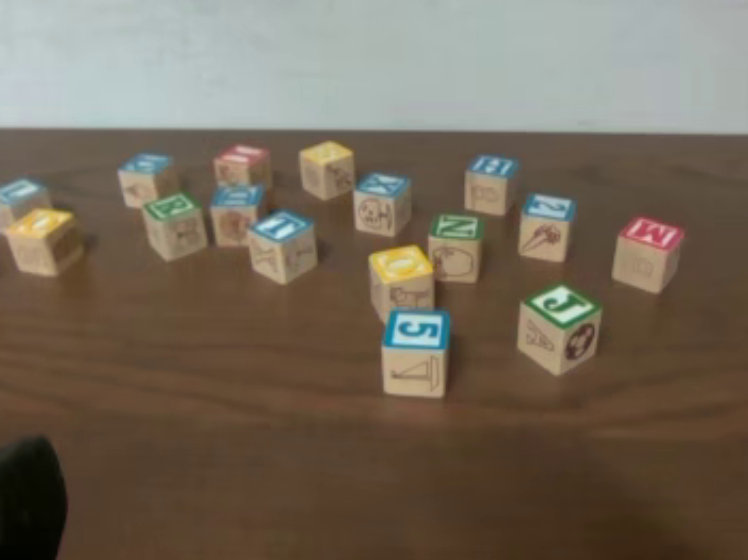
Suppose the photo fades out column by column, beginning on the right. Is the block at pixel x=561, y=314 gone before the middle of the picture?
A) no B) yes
B

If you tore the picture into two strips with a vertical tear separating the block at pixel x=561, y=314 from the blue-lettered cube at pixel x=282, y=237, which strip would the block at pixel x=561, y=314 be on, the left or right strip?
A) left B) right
B

